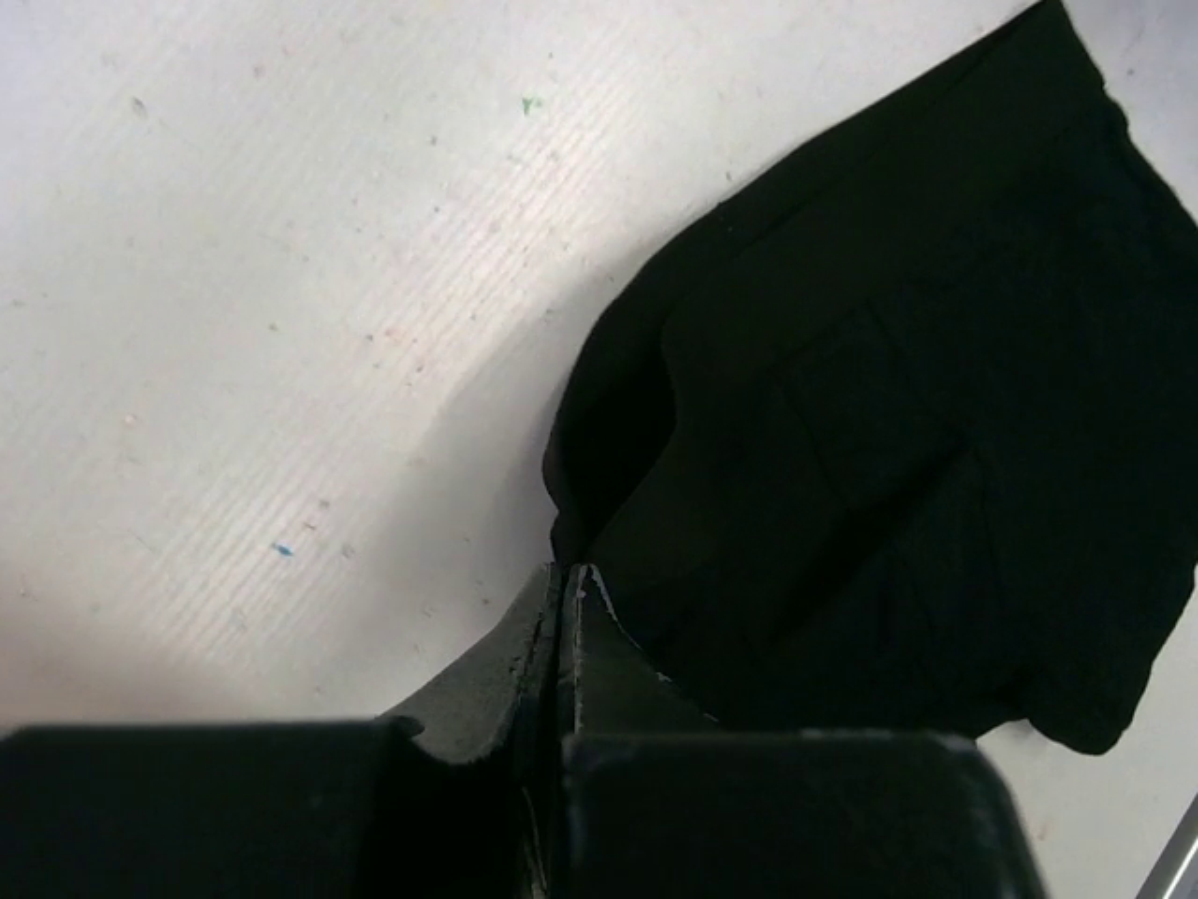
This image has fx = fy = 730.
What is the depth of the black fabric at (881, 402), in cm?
27.5
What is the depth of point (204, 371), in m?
0.21
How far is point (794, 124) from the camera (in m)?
0.25
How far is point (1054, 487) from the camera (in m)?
0.28
